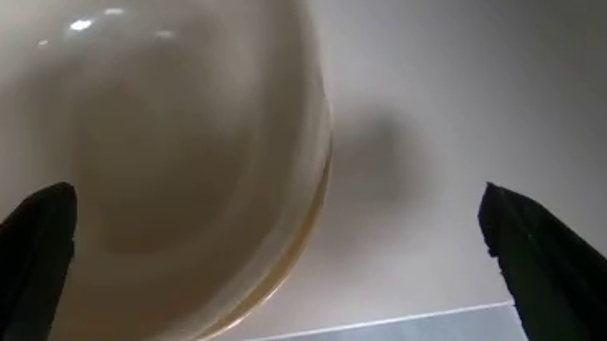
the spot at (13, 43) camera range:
18.5 centimeters
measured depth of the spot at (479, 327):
56.4 centimeters
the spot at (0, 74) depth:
18.7 centimeters
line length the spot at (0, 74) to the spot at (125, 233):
7.4 centimeters
